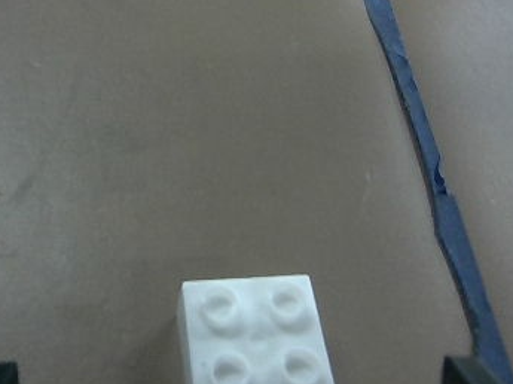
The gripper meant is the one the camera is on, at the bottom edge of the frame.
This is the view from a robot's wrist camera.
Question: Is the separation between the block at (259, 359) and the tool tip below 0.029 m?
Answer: yes

